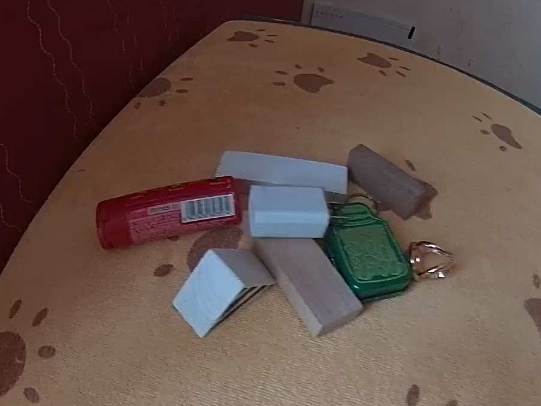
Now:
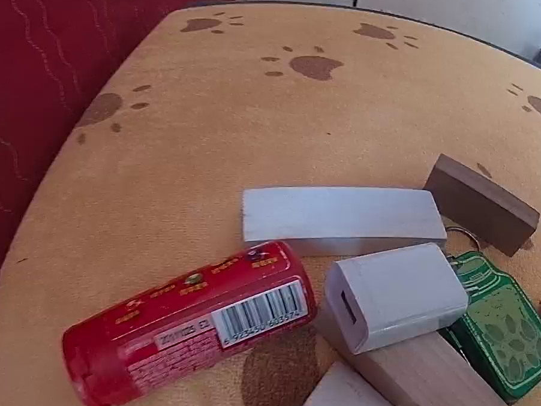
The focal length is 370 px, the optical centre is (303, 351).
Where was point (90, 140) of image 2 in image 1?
[143, 107]
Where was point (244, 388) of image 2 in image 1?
[190, 254]
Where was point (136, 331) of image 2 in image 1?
[139, 204]
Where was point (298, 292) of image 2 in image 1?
[230, 200]
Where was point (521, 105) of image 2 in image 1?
[481, 128]
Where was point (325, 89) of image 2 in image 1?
[310, 99]
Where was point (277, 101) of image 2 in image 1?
[272, 103]
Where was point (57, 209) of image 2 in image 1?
[111, 145]
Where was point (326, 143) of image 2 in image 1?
[293, 133]
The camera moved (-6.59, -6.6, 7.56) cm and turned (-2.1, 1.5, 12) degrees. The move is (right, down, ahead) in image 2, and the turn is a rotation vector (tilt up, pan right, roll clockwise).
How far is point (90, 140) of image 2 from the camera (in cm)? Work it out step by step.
Same point in image 1: (143, 107)
Lens distortion: too large to triangulate
Depth by eye ≈ 17.7 cm
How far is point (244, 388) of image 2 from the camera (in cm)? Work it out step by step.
Same point in image 1: (190, 254)
Lens distortion: too large to triangulate
Depth by eye ≈ 13.8 cm
